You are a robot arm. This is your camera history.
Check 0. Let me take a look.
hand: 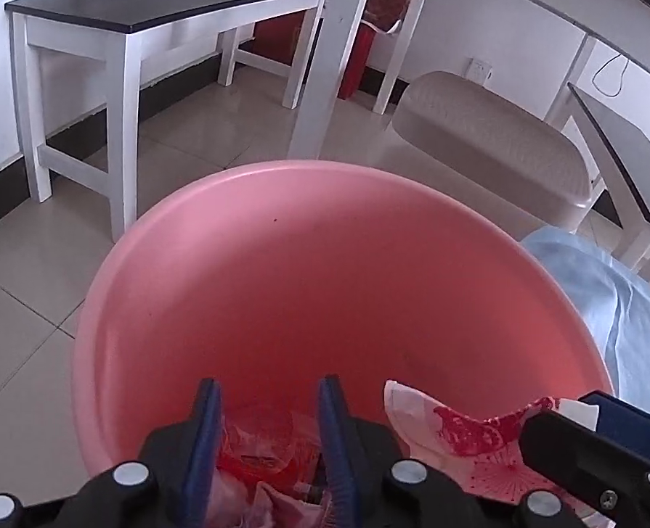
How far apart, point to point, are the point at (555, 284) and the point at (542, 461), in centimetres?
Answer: Around 12.6 centimetres, point to point.
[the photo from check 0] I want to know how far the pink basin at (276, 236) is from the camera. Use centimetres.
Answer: Roughly 23.5 centimetres.
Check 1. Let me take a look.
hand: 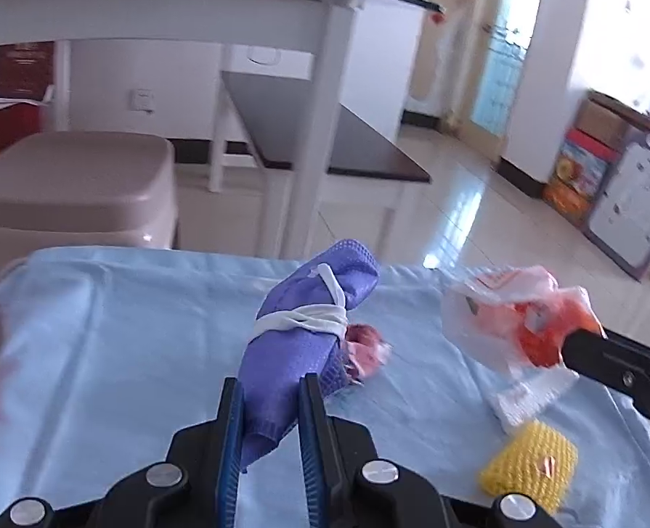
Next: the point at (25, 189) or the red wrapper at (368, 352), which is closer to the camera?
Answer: The red wrapper at (368, 352), I think.
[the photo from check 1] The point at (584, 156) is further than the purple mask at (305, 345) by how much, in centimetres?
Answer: The point at (584, 156) sits 206.7 centimetres further back.
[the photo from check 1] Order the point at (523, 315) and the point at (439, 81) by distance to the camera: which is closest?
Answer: The point at (523, 315), it seems.
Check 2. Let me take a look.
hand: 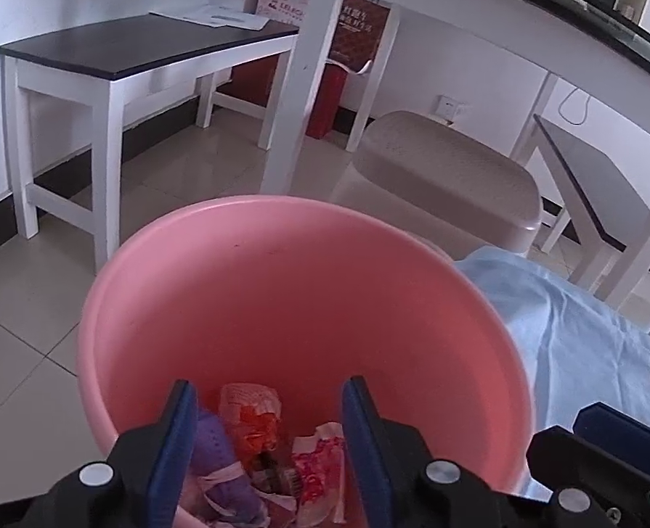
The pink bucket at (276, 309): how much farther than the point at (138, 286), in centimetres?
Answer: My estimate is 10.0 centimetres.
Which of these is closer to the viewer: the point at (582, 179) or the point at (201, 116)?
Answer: The closer one is the point at (582, 179).
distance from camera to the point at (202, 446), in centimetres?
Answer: Estimated at 27.9 centimetres.
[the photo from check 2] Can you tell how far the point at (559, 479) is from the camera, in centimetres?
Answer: Around 11.1 centimetres.
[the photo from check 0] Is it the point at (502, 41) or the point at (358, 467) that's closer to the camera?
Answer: The point at (358, 467).
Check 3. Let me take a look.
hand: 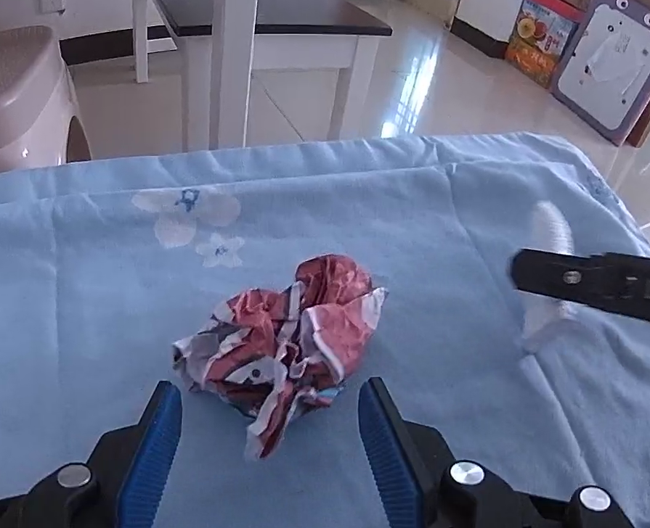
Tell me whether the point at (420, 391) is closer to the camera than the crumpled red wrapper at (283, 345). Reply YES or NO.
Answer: NO.
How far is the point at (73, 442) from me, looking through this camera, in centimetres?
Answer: Close to 12.6 centimetres.
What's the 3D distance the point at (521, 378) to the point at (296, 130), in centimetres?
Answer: 117.9 centimetres or so.
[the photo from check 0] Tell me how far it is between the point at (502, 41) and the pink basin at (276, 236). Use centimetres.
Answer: approx 166.2 centimetres
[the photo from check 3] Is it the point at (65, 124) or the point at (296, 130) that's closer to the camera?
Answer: The point at (65, 124) is closer.
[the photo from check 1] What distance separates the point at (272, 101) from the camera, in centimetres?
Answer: Close to 110.1 centimetres.
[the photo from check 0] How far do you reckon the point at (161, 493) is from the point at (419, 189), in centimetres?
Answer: That's roughly 20.3 centimetres.
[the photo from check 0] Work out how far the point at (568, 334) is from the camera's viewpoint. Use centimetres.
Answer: Approximately 20.1 centimetres.
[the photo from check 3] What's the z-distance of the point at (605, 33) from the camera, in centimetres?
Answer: Approximately 166.4 centimetres.
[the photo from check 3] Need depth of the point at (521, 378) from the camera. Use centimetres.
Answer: About 18.5 centimetres.
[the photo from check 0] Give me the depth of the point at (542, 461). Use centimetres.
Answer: Depth: 11.2 centimetres.
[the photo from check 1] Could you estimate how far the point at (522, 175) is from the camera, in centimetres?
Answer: Roughly 258.8 centimetres from the viewpoint.
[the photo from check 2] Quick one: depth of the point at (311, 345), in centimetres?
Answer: Its depth is about 33.1 centimetres.
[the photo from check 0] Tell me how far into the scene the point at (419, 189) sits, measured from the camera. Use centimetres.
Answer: Roughly 23.8 centimetres.
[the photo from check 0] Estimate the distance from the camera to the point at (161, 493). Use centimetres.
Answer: It's roughly 7.2 centimetres from the lens.
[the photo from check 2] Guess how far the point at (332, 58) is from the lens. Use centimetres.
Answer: 155.9 centimetres or so.
